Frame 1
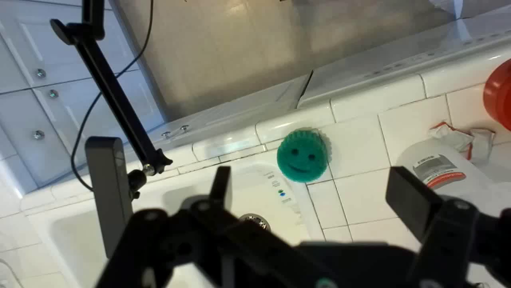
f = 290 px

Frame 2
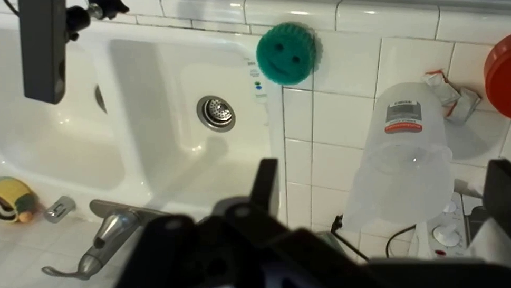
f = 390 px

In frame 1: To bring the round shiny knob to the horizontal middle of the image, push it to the right.
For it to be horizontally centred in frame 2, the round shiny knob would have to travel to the left.
